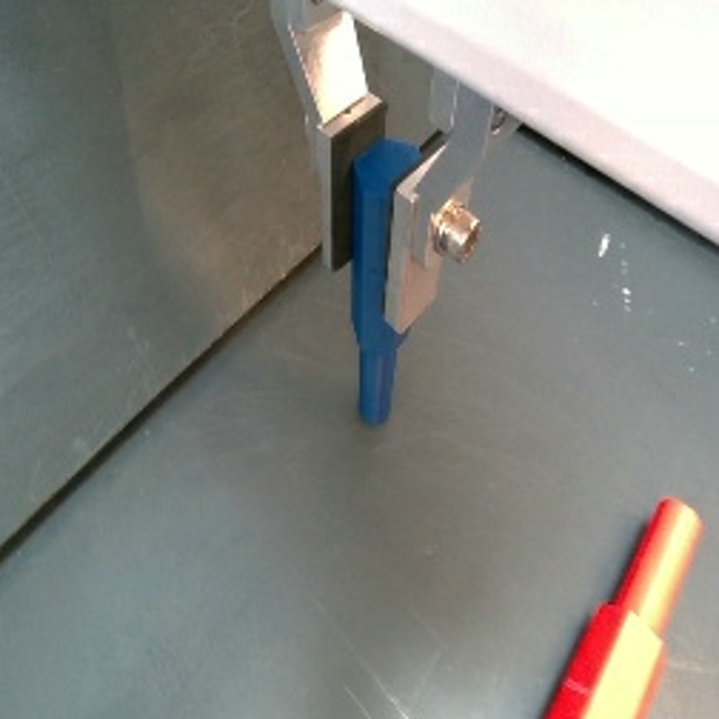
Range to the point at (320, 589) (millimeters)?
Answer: about 173mm
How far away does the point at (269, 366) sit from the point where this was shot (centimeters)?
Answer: about 21.9cm
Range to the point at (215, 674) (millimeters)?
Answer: about 158mm
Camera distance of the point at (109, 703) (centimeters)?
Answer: about 15.3cm
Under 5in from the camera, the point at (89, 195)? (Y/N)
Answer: N
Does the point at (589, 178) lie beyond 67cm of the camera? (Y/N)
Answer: N
